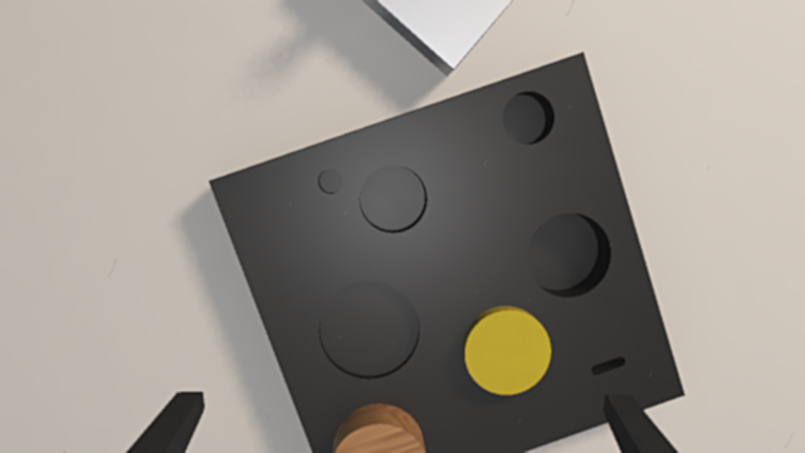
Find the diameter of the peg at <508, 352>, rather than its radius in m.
0.039

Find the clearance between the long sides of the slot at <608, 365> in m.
0.005

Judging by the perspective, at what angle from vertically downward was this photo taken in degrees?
7

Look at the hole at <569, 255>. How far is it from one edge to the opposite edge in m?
0.039

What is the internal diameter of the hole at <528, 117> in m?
0.023

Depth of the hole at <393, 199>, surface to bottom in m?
0.013

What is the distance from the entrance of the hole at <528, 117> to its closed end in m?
0.015

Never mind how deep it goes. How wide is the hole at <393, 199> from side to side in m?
0.030

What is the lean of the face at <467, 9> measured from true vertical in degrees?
90

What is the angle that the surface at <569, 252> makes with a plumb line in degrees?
90

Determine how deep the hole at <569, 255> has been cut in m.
0.017

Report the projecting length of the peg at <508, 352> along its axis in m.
0.008

